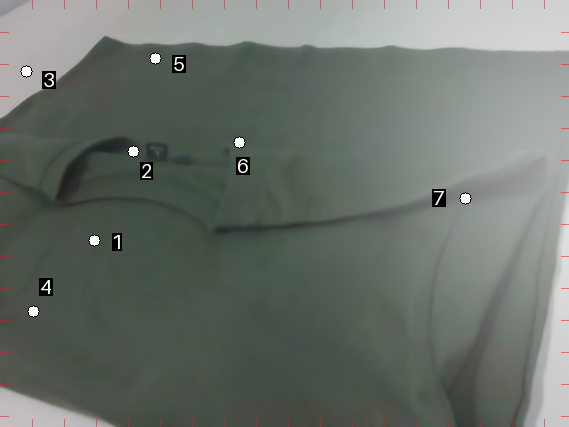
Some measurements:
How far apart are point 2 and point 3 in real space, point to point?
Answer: 313 millimeters.
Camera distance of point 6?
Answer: 437 millimeters.
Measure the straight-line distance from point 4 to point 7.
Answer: 272 millimeters.
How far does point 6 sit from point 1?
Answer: 136 millimeters.
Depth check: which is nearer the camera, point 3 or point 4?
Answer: Point 4.
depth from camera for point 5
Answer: 617 millimeters.
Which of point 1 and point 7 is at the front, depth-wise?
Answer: Point 7.
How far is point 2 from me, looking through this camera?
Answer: 459 millimeters.
